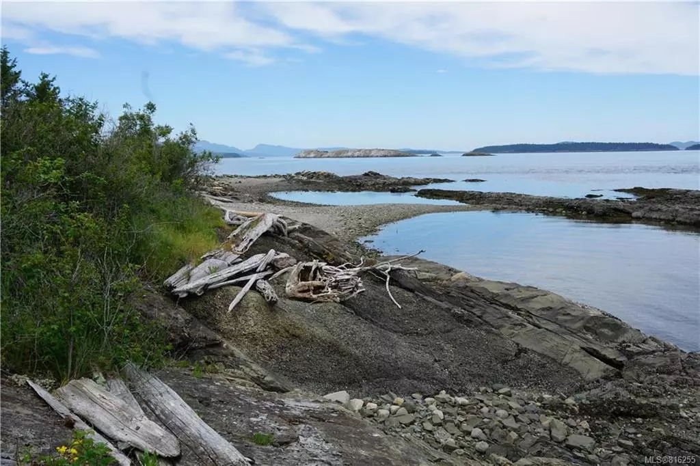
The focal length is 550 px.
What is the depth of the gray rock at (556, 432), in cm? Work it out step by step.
Endpoints: (556, 419), (556, 442)
Actual size ≈ 34.6 cm
Apparent size = 442 − 419 = 23 px
Distance = focal length × actual size / apparent size = 550 × 34.6 / 23 = 827.4 cm
